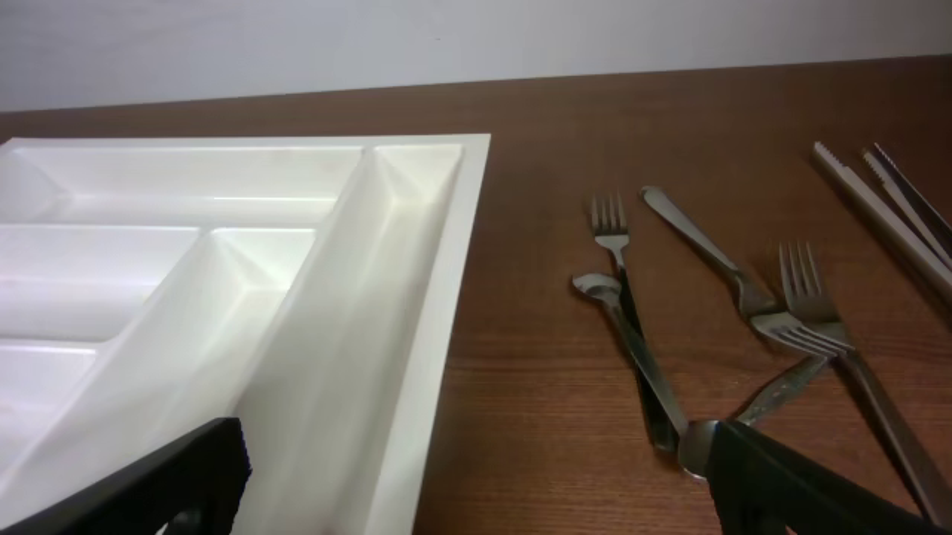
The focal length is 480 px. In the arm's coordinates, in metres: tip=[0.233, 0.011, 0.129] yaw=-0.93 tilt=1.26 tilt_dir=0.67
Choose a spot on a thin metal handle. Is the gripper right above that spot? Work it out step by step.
Thin metal handle: at (930, 489)
Spot straight below the gripper: below the picture
Error right in the picture ~ 0.188 m
Error up in the picture ~ 0.043 m
Picture right, in the arm's axes = (cos(yaw), sin(yaw)) = (cos(-0.93), sin(-0.93)) = (0.598, -0.802)
Picture up, in the arm's axes = (-sin(yaw), cos(yaw)) = (0.802, 0.598)
Move = error right * picture right + error up * picture up = 0.188 * (0.598, -0.802) + 0.043 * (0.802, 0.598) = (0.147, -0.125) m
New position = tip + move = (0.233, 0.011) + (0.147, -0.125) = (0.380, -0.114) m
Distance to move = sqrt(0.147**2 + (-0.125)**2) = 0.193 m
Lined up (within 0.02 m)? 0.193 >= 0.02, so no
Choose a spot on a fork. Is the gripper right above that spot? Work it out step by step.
Fork: at (610, 225)
Spot straight below the gripper: below the picture
Error right in the picture ~ 0.089 m
Error up in the picture ~ 0.235 m
Picture right, in the arm's axes = (cos(yaw), sin(yaw)) = (cos(-0.93), sin(-0.93)) = (0.598, -0.802)
Picture up, in the arm's axes = (-sin(yaw), cos(yaw)) = (0.802, 0.598)
Move = error right * picture right + error up * picture up = 0.089 * (0.598, -0.802) + 0.235 * (0.802, 0.598) = (0.242, 0.069) m
New position = tip + move = (0.233, 0.011) + (0.242, 0.069) = (0.475, 0.080) m
Distance to move = sqrt(0.242**2 + 0.069**2) = 0.252 m
Lined up (within 0.02 m)? 0.252 >= 0.02, so no
